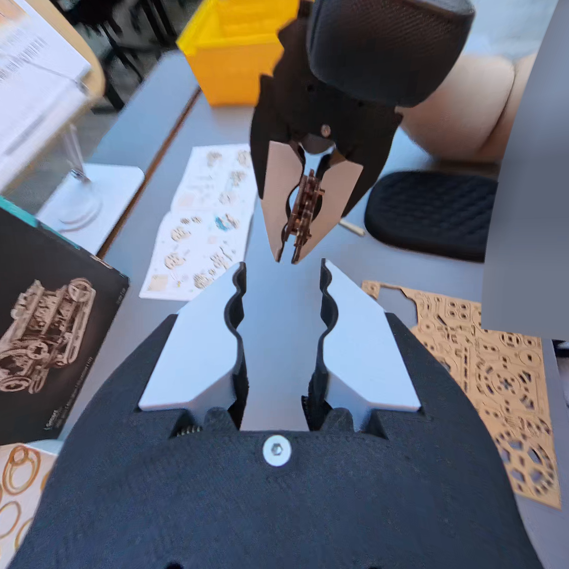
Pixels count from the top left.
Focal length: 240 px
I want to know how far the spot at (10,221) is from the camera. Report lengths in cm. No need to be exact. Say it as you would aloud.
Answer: twenty-one centimetres
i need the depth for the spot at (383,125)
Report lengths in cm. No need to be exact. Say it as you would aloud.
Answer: fifteen centimetres
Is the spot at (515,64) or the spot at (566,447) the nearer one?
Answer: the spot at (566,447)
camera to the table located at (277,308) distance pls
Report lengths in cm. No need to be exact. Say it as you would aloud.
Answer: thirty centimetres
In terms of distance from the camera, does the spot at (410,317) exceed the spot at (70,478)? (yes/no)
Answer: yes
